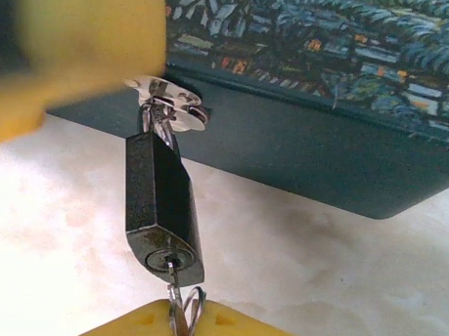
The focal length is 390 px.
the dark padlock at pixel x=160, y=214 size along longest axis (inches): 1.4
